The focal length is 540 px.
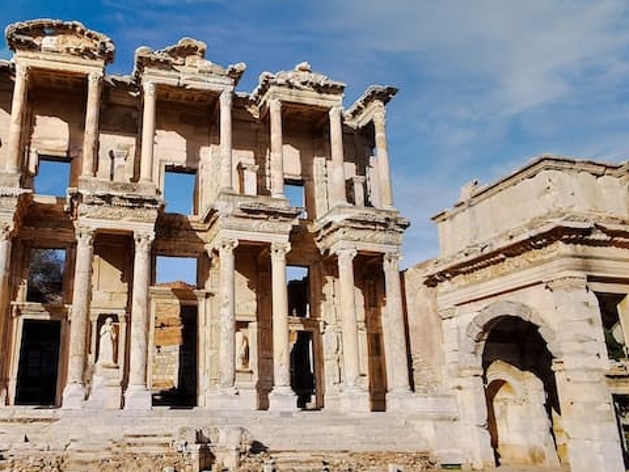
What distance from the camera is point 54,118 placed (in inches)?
778

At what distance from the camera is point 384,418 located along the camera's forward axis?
1704cm

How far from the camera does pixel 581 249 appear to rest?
39.6ft

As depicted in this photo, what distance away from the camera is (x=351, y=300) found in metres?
19.6

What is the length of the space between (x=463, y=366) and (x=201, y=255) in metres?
10.0

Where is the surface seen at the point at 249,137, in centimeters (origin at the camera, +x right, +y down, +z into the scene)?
(-285, -419, 2282)

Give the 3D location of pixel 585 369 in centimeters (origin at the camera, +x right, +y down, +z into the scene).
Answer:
(502, 256, 1154)

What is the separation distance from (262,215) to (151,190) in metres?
3.99

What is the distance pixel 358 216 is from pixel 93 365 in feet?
35.1

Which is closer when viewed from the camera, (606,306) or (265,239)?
(606,306)

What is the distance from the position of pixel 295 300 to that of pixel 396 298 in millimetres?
8921

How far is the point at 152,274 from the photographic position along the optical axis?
18591mm

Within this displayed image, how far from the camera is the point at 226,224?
18.5m

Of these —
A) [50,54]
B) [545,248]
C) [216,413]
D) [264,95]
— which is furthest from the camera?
[264,95]

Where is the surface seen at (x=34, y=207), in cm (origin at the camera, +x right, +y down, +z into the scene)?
(-994, -102, 1774)

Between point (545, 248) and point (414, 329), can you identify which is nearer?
point (545, 248)

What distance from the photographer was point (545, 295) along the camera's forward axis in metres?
12.3

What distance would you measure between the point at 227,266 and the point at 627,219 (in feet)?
35.9

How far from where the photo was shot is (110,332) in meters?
17.7

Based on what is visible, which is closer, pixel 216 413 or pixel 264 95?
pixel 216 413

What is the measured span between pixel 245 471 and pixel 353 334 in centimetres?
770

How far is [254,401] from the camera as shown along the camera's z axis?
1807 centimetres

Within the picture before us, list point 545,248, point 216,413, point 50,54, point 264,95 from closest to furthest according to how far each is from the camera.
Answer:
1. point 545,248
2. point 216,413
3. point 50,54
4. point 264,95
